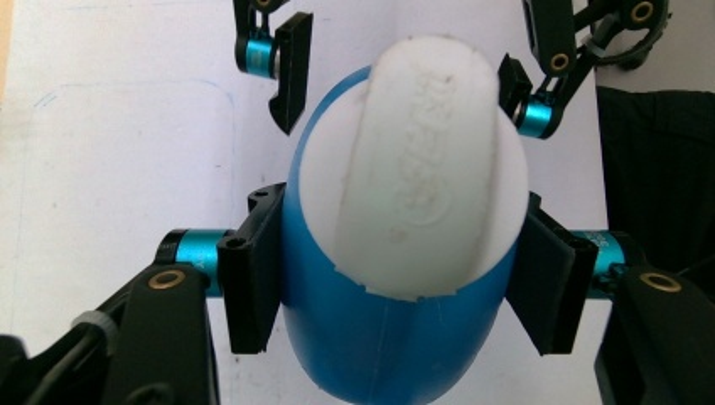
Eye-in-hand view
Could you estimate how far pixel (230, 145) is from the camera? Use m. -> approximately 0.305 meters
0.04 meters: is the blue bottle @ (383, 338) farther than that from the camera? -> yes
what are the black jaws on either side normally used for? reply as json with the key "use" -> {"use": "gripping and holding objects"}
Am I right that pixel (489, 259) is closer to the camera than pixel (483, 21), or not? -> yes
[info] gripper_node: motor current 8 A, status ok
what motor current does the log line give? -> the log gives a motor current of 8 A.
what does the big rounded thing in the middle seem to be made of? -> it looks like it's made of plastic.
From where this photo was taken, how far away is pixel (623, 196)? Use m. -> approximately 0.369 meters
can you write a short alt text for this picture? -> black robot grippers with shiny blue joints around a rounded blue and white container on a pale surface.
